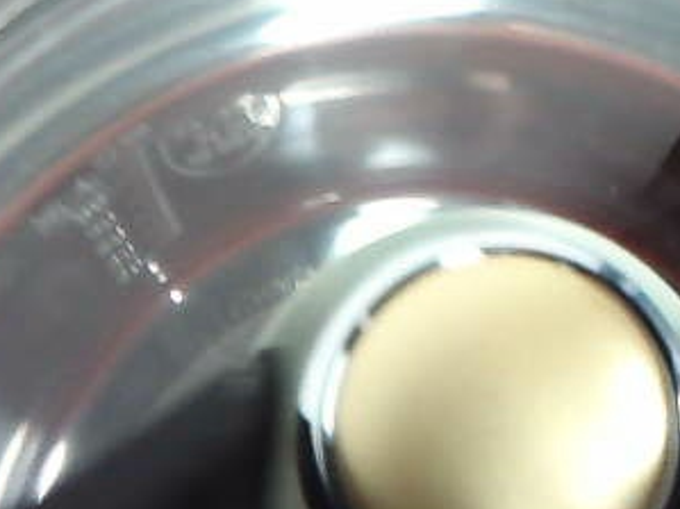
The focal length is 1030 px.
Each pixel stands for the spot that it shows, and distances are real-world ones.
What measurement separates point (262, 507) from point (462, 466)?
0.076 feet

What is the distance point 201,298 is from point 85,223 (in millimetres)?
28

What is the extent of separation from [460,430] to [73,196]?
12.2 cm

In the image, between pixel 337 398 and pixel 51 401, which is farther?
pixel 51 401

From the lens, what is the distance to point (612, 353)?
11.5 centimetres

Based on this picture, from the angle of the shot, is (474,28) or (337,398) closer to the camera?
(337,398)

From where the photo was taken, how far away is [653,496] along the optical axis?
0.362 ft

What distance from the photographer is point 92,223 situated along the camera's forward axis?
0.705 feet

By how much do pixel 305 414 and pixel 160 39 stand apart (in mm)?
112

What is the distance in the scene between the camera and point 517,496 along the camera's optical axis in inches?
4.35

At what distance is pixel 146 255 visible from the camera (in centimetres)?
22.0

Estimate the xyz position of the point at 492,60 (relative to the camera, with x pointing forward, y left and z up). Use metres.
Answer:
(0.212, -0.031, 0.041)

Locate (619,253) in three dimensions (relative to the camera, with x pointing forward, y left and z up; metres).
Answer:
(0.126, -0.035, 0.000)

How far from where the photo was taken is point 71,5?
0.21 meters

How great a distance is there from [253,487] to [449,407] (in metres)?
0.02

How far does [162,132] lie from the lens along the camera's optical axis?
214 millimetres

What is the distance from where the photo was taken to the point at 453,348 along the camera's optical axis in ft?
0.39

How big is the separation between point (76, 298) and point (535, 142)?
9.8 centimetres

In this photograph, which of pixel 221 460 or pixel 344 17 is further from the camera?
pixel 344 17

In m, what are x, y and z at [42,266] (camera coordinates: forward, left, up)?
(0.213, 0.057, -0.002)

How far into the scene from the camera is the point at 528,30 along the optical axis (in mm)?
209
